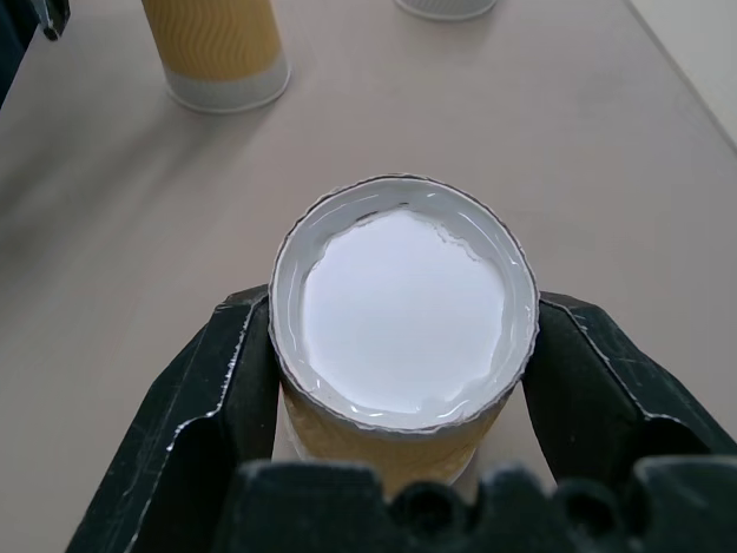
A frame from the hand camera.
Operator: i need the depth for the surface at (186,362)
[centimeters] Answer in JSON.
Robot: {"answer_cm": 6.8}
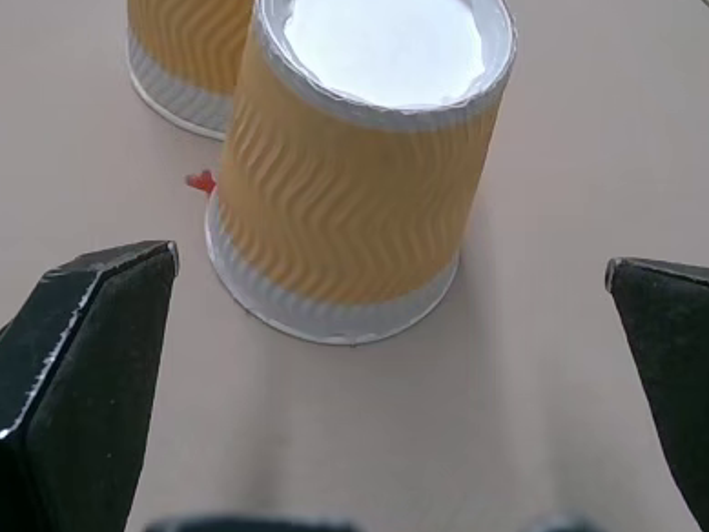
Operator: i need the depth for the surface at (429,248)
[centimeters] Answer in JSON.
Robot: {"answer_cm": 17.7}
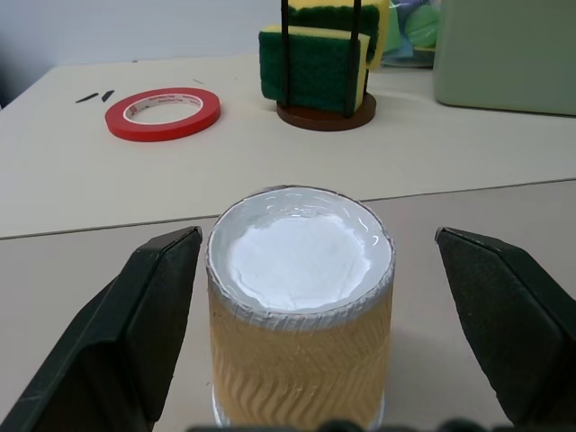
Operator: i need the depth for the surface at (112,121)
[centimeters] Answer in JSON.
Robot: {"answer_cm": 34.0}
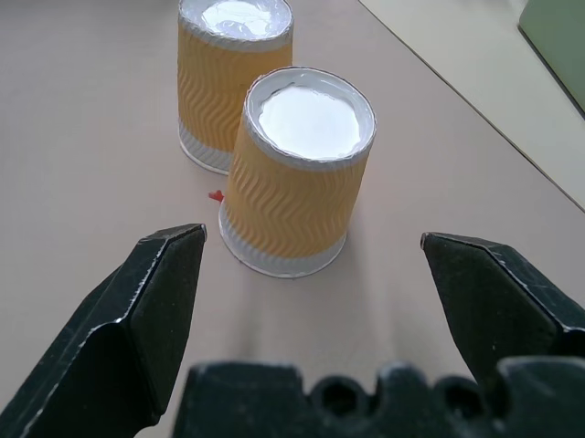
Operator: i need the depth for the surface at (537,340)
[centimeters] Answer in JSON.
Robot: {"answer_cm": 6.2}
